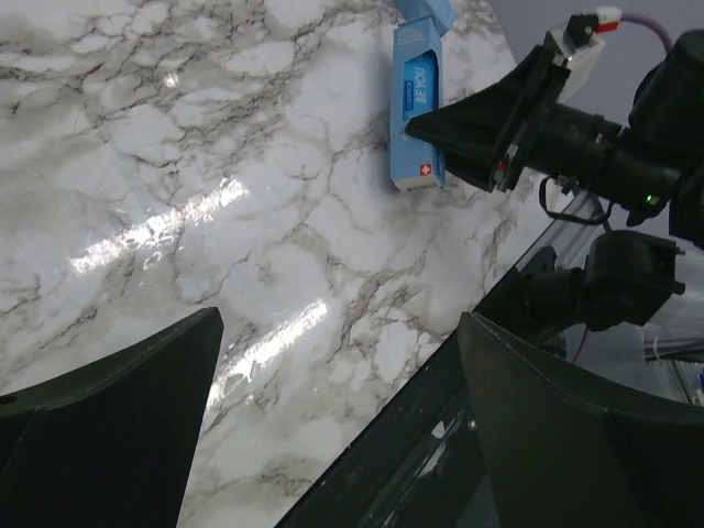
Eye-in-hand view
The camera sees the blue carton at (416, 85) at a depth of 390 millimeters.
Relative to the end effector, the blue carton at (416, 85) falls on the right.
